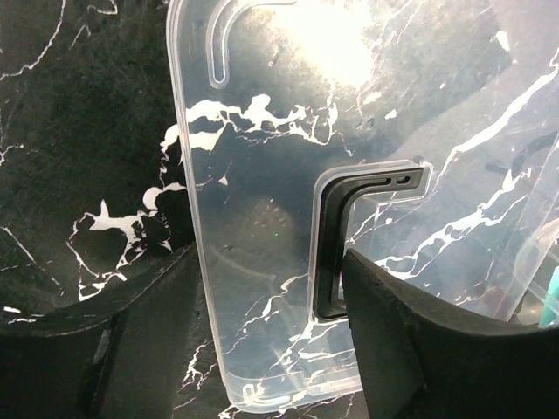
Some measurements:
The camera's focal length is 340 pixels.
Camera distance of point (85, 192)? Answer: Point (85, 192) sits about 12.5 centimetres away.
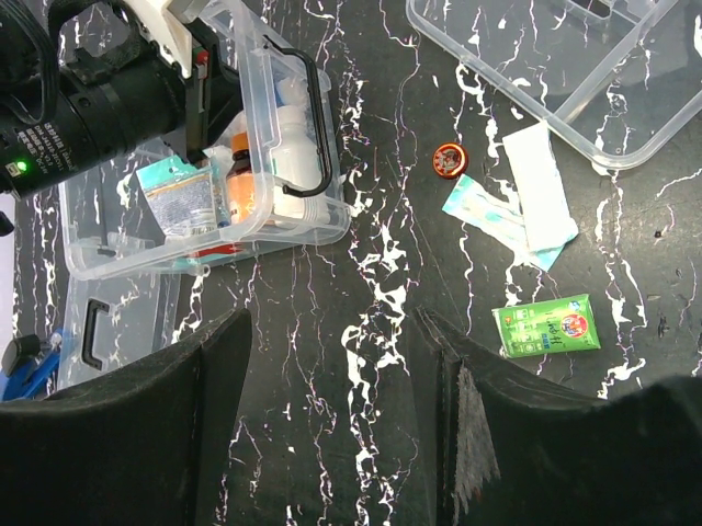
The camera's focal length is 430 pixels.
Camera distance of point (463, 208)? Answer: Point (463, 208) sits about 31.9 centimetres away.
